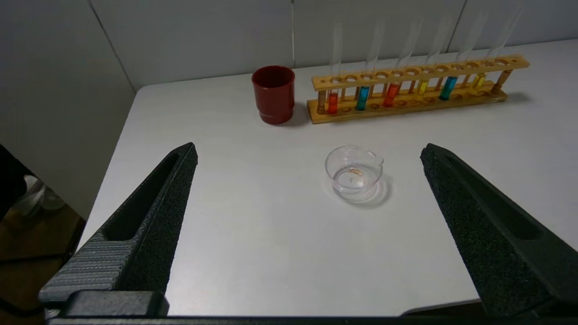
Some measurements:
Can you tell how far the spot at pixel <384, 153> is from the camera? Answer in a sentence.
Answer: The spot at pixel <384, 153> sits about 0.518 metres away.
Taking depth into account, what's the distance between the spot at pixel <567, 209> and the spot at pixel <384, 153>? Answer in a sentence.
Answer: The distance is about 0.267 metres.
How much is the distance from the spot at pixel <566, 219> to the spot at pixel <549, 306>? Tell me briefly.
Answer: 0.492 metres or so.
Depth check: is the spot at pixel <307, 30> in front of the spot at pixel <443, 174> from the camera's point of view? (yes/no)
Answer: No.
